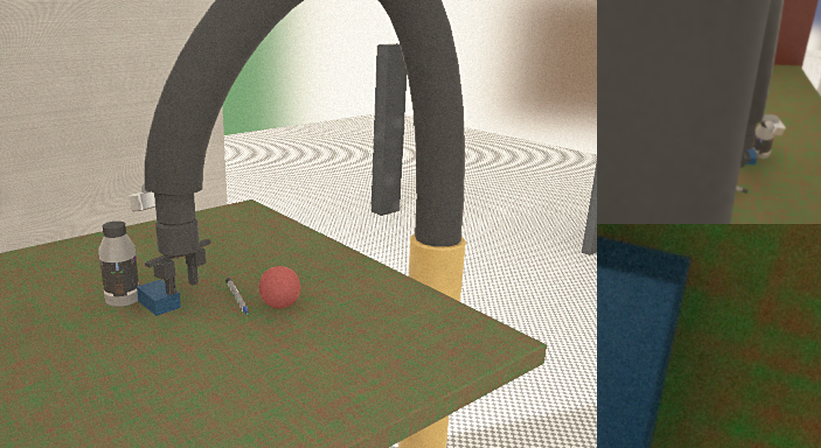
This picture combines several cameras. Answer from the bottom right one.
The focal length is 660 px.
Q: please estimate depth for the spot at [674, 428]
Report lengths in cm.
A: approximately 13.2 cm
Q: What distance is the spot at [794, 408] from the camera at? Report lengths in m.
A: approximately 0.129 m
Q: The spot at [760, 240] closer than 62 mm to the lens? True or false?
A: false
